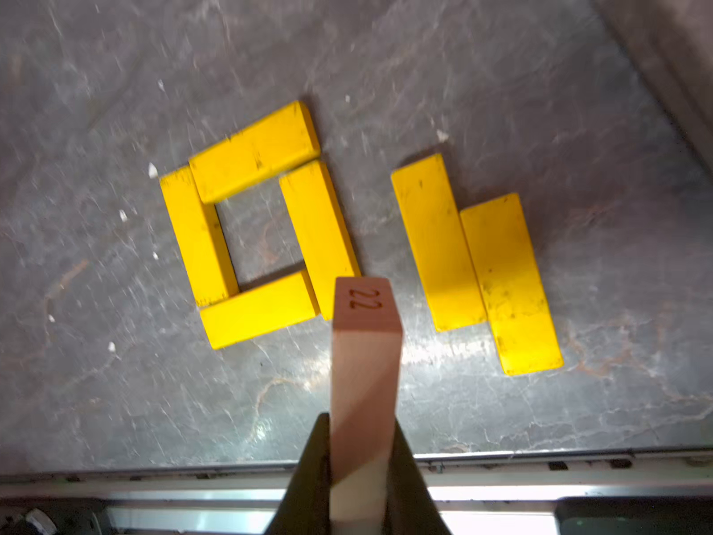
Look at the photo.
range to the tan plank near (366, 369)	6 cm.
more distant of point (243, 466) / point (373, 136)	Point (243, 466).
estimated depth of point (72, 292)	28 cm.
distance from camera to point (514, 93)	16 cm.
point (491, 252) z distance from camera	17 cm.
camera range to point (654, 445)	17 cm.
point (385, 306) distance from lens	7 cm.
